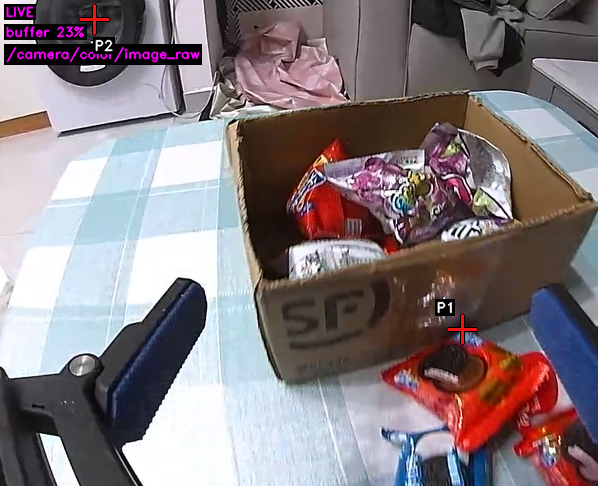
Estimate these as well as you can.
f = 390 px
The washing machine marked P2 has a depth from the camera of 1.36 m.
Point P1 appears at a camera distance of 0.28 m.
